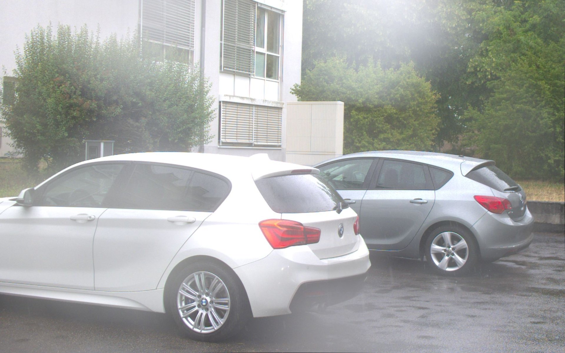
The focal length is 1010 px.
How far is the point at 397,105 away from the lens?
27333 millimetres

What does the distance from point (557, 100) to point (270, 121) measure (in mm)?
9462

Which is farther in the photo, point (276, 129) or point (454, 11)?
point (454, 11)

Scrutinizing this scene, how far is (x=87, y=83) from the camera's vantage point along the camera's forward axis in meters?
15.3

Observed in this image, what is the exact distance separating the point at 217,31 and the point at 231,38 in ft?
2.43

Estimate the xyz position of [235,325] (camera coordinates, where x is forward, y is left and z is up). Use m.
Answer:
(7.64, 0.34, -1.15)

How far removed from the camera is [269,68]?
31.3m

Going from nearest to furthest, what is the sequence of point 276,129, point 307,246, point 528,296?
point 307,246
point 528,296
point 276,129

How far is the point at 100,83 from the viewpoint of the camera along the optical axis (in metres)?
15.3

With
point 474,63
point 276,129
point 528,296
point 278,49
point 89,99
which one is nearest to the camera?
point 528,296

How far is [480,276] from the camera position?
13465 mm

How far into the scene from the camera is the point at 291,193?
7711 millimetres

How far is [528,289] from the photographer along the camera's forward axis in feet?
36.9

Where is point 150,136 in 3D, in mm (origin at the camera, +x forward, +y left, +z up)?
(15873, 2049, 564)

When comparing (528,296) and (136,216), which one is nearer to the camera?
(136,216)

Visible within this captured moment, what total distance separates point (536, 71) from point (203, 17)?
8799mm

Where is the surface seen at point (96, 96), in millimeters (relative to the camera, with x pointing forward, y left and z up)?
(15424, 2818, 1171)

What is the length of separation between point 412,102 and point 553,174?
4.34 m

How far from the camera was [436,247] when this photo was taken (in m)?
12.3

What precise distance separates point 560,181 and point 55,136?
14604mm

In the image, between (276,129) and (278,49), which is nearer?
(276,129)

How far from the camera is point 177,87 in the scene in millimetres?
16340

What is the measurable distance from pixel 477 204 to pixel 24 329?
19.3ft
